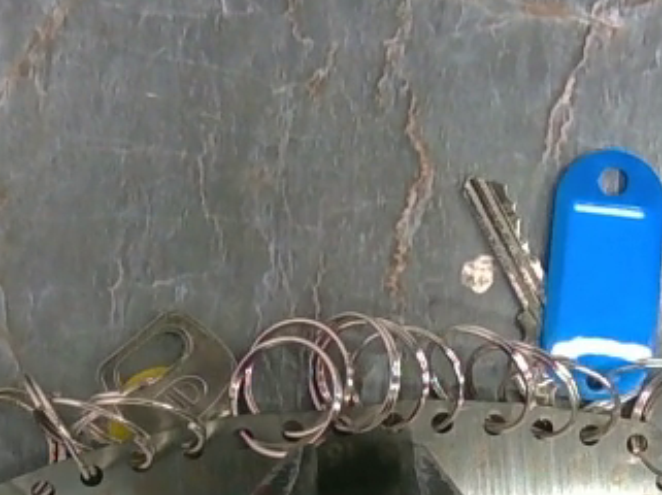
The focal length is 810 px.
**Question:** How far does the blue tag sit to either side of the jaws? Reply in plain English.
**Answer:** With respect to the gripper tips, the lateral displacement of the blue tag is 4.9 cm to the right.

**Question:** Approach-axis distance from fingertips to the blue tag, please. Reply in plain English.
**Answer:** Moving straight along its axis, the tool tip reaches the level of the blue tag after 4.1 cm.

